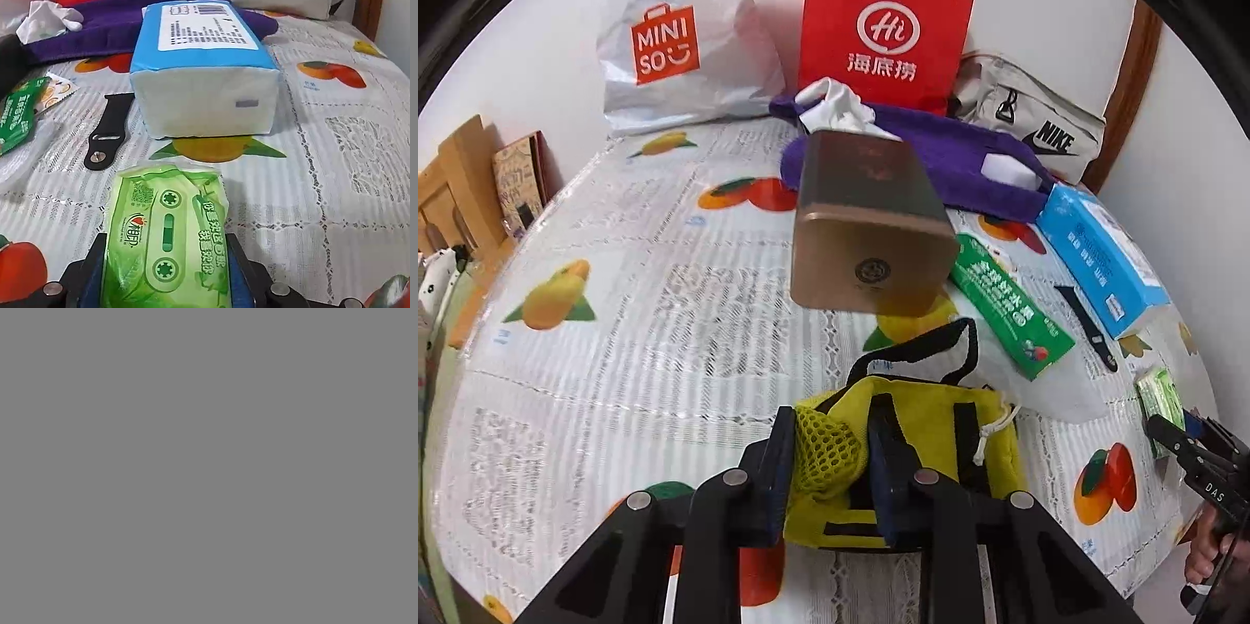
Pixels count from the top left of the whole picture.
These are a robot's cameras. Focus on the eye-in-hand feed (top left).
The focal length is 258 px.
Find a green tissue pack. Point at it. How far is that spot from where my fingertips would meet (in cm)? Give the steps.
Where the fingertips would meet: at (168, 245), depth ≈ 12.9 cm
Green tissue pack: at (167, 245), depth ≈ 9.9 cm
Ahead = object depth - fingertip depth = 9.9 - 12.9 = -3.0 cm
Right of the fingertips ≈ -0.1 cm
Down from the fingertips ≈ -0.8 cm
Straight-line distance = sqrt(ahead^2 + right^2 + down^2) = sqrt((-3.0)^2 + (-0.1)^2 + (-0.8)^2) = 3.1 cm
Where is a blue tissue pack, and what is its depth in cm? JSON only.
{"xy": [203, 65], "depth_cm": 13.3}
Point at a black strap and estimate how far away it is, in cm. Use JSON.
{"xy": [106, 131], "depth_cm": 18.9}
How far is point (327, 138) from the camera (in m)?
0.16
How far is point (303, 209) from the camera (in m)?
0.13
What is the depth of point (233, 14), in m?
0.19
